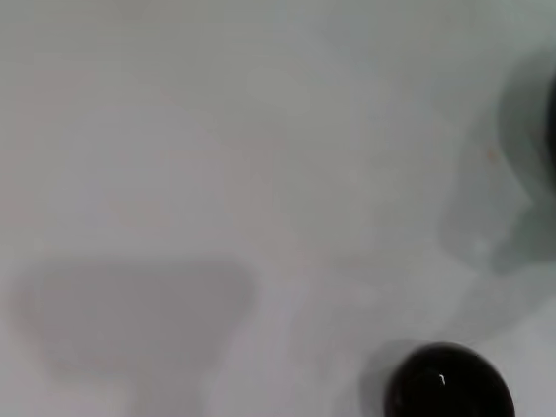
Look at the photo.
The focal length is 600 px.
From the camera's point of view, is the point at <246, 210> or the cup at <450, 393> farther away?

point at <246, 210>

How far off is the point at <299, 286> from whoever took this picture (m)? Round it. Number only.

0.29

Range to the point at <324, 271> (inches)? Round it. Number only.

12

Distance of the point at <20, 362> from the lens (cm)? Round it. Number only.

27

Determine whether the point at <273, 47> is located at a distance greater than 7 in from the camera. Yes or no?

Yes

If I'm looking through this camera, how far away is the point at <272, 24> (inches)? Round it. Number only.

14

